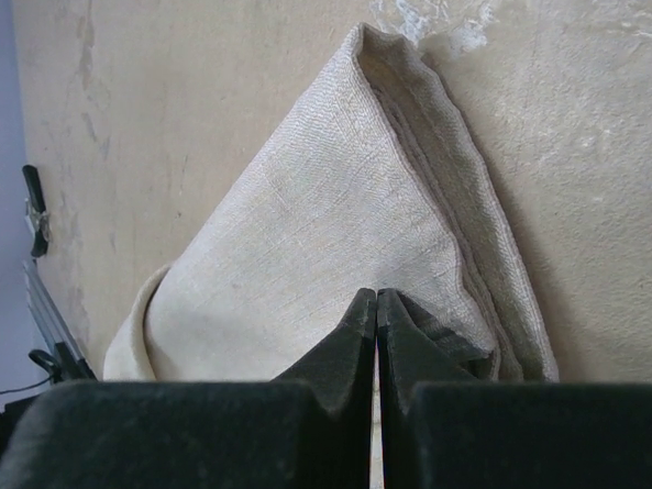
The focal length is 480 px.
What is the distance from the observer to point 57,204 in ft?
1.780

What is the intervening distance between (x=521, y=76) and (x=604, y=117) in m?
0.023

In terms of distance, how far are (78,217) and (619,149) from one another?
18.85 inches

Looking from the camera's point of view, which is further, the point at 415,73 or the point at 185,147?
the point at 185,147

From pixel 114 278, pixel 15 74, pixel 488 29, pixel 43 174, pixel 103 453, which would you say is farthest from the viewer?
pixel 15 74

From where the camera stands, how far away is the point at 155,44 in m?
0.281

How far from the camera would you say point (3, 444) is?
18.93 inches

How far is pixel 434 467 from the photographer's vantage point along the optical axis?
0.102 ft

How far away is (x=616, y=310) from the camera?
0.327ft

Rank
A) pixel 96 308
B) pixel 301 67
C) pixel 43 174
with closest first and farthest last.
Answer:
pixel 301 67
pixel 96 308
pixel 43 174

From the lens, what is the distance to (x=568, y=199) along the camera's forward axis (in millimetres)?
105

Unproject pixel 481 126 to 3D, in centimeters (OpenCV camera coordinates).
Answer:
(4.1, -3.1, 12.1)

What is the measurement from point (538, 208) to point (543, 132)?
1.8cm

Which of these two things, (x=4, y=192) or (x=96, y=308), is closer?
(x=96, y=308)

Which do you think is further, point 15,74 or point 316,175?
point 15,74

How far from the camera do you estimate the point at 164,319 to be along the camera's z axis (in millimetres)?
258

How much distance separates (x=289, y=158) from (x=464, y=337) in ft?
0.255

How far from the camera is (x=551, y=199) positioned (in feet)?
0.356

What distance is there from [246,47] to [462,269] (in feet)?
0.464

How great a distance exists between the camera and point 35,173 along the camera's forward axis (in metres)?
0.594

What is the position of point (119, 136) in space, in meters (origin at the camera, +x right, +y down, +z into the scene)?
(-0.143, -0.075, 0.351)

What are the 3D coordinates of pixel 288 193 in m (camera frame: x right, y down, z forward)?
(-0.012, -0.017, 0.162)

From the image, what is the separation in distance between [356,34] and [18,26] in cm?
59.0
